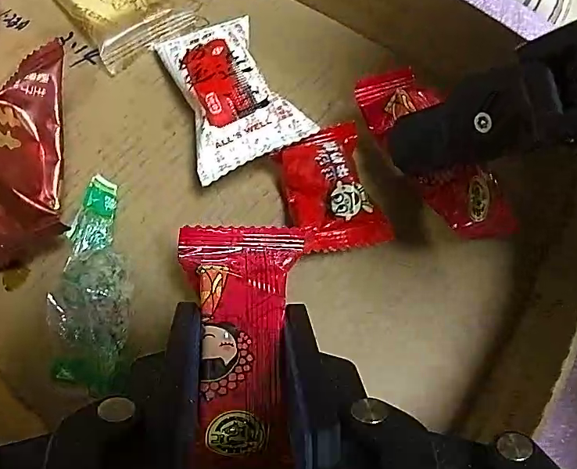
[request] Find the distance between the surface at column 108, row 4 and the camera. Round it.
[reply] 18cm
[request] Find the distance between the surface at column 460, row 376 and the camera. Round it.
[reply] 14cm
[request] Find the distance between the surface at column 433, row 250 and the camera. Round it.
[reply] 16cm
[request] Find the distance between the surface at column 403, row 9 and the camera. Round it.
[reply] 18cm
